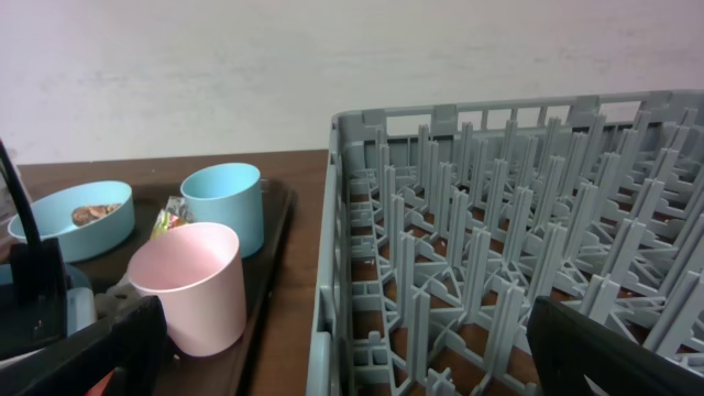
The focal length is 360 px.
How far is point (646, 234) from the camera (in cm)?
35.0
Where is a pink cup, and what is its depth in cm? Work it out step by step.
Position in the image: (184, 270)
Edge pixels: (165, 233), (239, 336)
Size in the image = sqrt((239 - 165)^2 + (336 - 233)^2) = 127 px
Physical size ≈ 9.9 cm
Distance from the camera = focal length * physical size / size in the image = 360 * 9.9 / 127 = 28.1 cm
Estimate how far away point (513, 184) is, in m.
0.447
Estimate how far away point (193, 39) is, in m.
0.545
